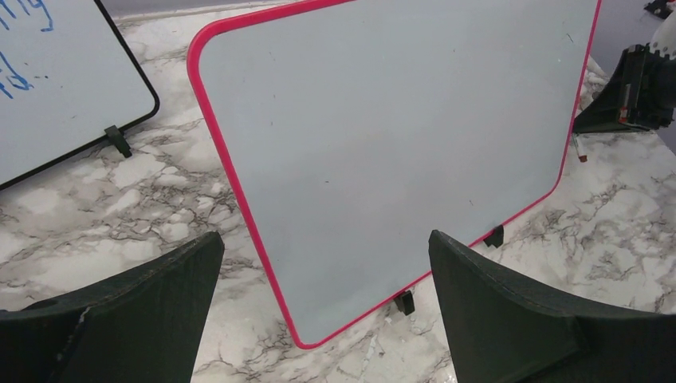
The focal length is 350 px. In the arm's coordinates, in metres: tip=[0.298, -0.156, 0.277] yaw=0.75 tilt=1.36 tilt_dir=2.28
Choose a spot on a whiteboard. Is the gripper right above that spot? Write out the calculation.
Whiteboard: pixel (388, 107)
Going straight down, the gripper lands at: (294, 310)
Offset right in the picture: about 0.057 m
Offset up in the picture: about 0.134 m
Picture right, in the arm's axes = (cos(yaw), sin(yaw)) = (cos(0.75), sin(0.75)) = (0.732, 0.682)
Picture up, in the arm's axes = (-sin(yaw), cos(yaw)) = (-0.682, 0.732)
Move = offset right * picture right + offset up * picture up = 0.057 * (0.732, 0.682) + 0.134 * (-0.682, 0.732) = (-0.050, 0.137) m
New position = tip + move = (0.298, -0.156) + (-0.050, 0.137) = (0.248, -0.019) m
Distance to move = sqrt((-0.050)^2 + 0.137^2) = 0.146 m
Lined up (within 0.02 m)? 0.146 >= 0.02, so no
